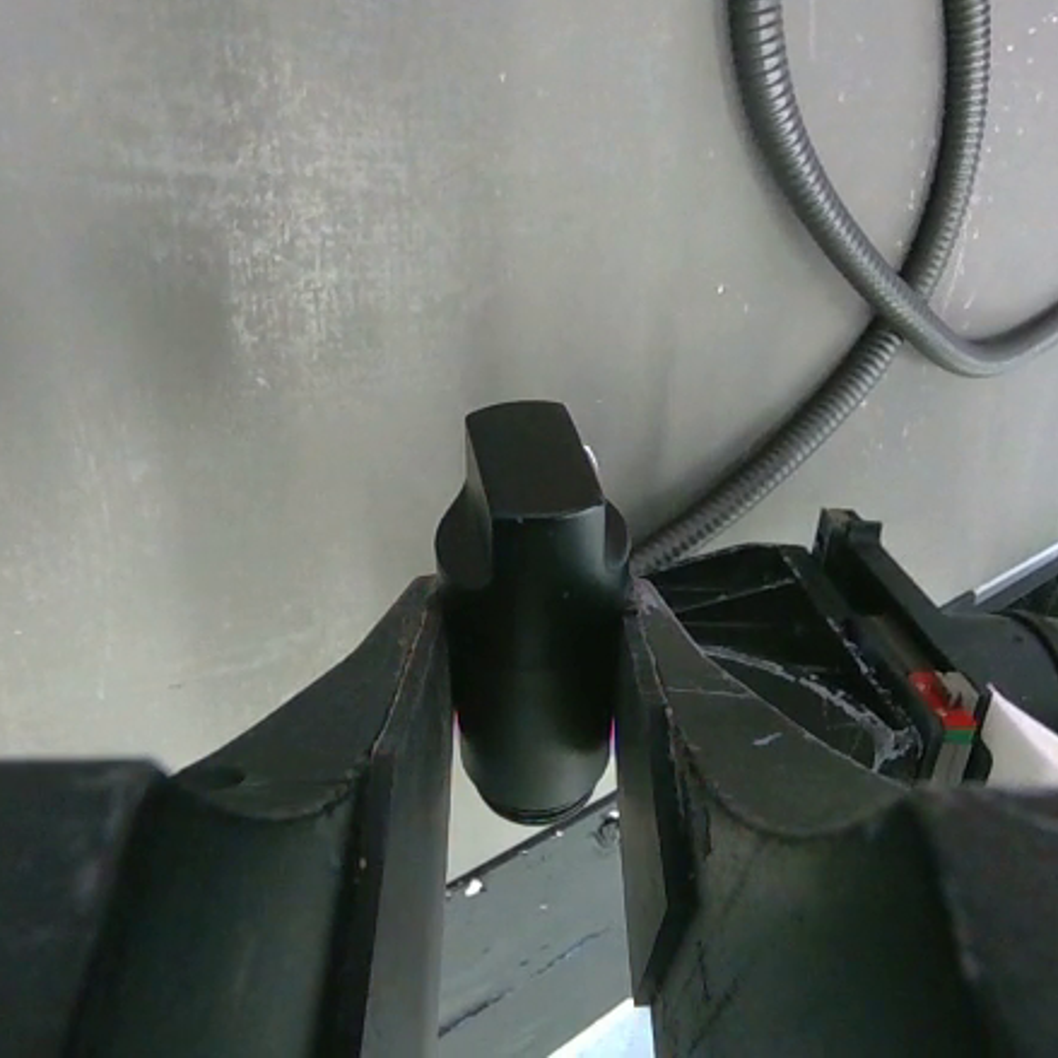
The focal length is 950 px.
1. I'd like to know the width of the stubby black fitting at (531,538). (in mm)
23 millimeters
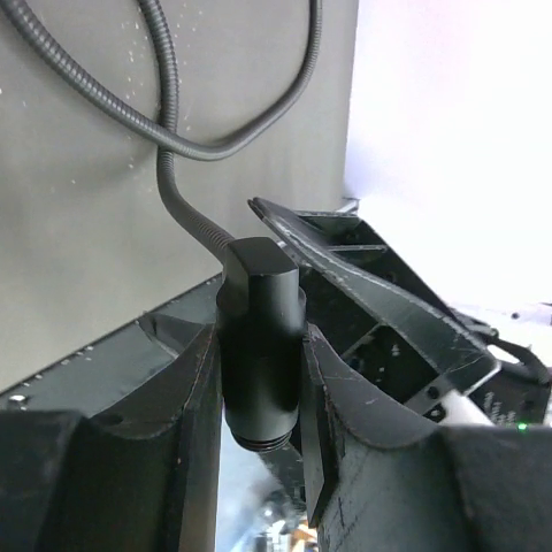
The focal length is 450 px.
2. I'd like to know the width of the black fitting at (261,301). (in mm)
23 millimeters
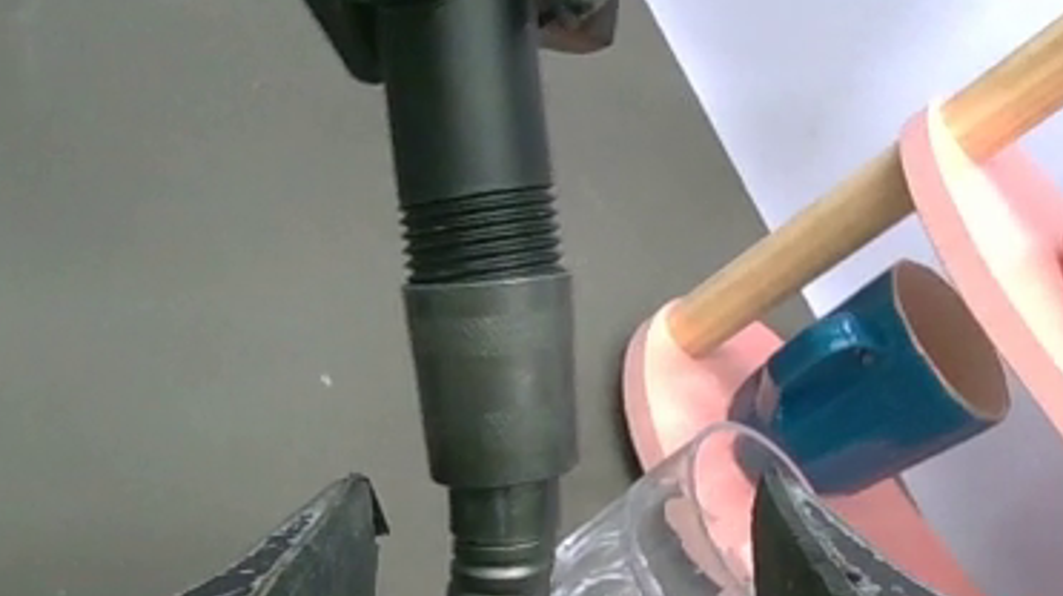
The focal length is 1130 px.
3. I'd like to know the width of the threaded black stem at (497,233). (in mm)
10 millimeters
